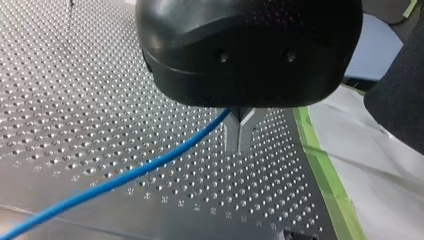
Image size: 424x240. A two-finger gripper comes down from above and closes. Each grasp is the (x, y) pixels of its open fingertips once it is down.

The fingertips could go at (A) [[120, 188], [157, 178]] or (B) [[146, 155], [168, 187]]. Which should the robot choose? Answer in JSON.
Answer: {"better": "B", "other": "too_narrow"}

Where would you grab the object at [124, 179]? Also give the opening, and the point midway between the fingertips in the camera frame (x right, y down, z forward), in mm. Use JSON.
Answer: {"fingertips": [[116, 172], [130, 207]], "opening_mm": 52, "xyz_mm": [-100, 65, 332]}

